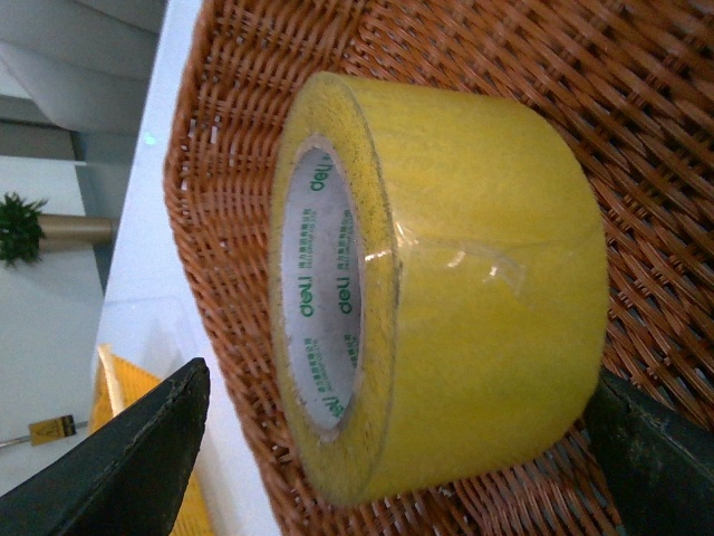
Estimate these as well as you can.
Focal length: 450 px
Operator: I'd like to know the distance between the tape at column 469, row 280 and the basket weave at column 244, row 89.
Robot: About 7.3 in
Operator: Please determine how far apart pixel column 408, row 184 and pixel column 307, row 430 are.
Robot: About 3.1 in
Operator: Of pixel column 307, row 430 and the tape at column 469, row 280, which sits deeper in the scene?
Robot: Pixel column 307, row 430
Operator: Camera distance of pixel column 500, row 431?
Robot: About 3.2 in
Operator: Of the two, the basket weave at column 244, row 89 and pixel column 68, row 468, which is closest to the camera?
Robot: Pixel column 68, row 468
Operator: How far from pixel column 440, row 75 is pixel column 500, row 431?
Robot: About 5.4 in
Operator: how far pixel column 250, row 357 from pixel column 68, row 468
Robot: About 5.7 in
